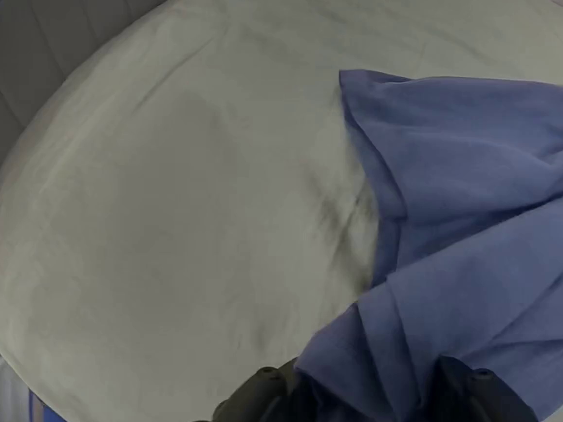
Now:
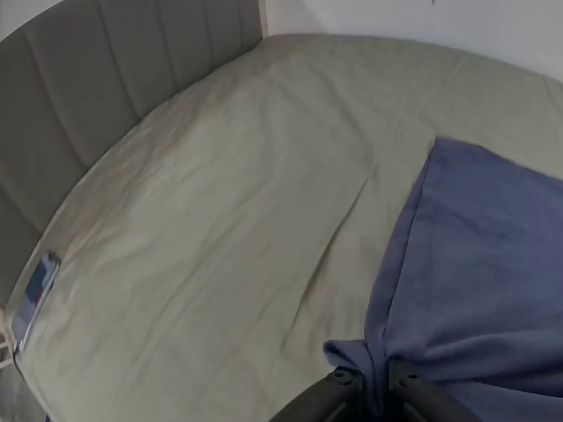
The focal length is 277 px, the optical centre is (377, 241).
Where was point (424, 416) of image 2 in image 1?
on the gripper
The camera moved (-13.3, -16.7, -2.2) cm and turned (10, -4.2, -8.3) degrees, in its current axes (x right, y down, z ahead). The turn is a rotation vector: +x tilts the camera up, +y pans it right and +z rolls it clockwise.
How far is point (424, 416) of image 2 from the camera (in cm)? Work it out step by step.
Same point in image 1: it moves with the camera, so can't triangulate
Depth ≈ 6.8 cm
